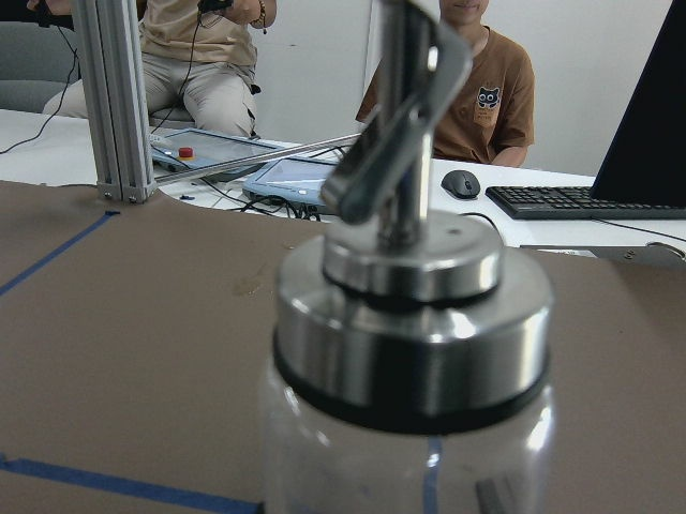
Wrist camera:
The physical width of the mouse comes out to 7.9 cm.
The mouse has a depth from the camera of 104.7 cm.
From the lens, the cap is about 19.4 cm away.
